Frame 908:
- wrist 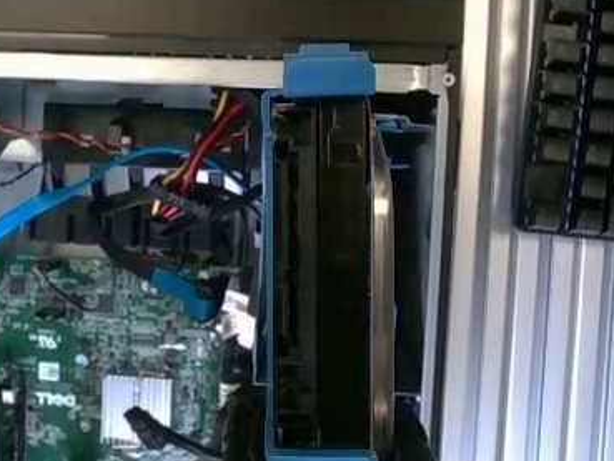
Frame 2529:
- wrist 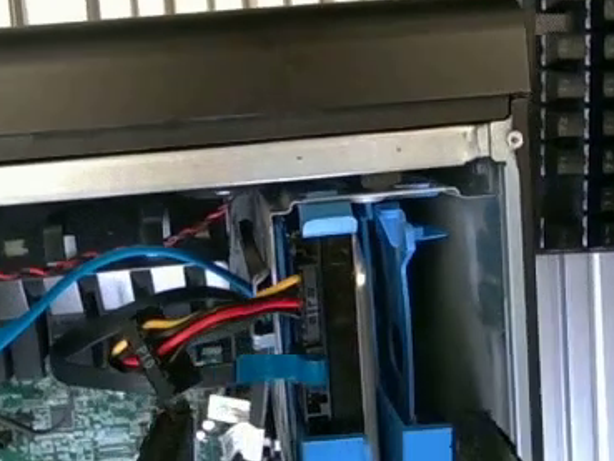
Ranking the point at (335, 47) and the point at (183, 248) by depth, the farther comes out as the point at (183, 248).
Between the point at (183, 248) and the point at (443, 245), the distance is 9.6 cm.
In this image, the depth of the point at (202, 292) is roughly 24.5 cm.
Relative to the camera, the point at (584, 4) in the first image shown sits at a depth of 37.9 cm.
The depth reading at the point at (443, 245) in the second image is 24.5 cm.
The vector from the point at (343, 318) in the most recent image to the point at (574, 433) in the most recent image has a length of 25.6 cm.
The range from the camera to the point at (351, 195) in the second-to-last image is 12.0 cm.
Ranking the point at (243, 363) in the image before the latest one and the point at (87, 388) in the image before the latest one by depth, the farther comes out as the point at (87, 388) in the image before the latest one.
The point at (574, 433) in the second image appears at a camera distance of 39.8 cm.
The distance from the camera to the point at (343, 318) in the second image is 20.7 cm.
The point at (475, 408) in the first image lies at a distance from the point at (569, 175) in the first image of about 16.3 cm.
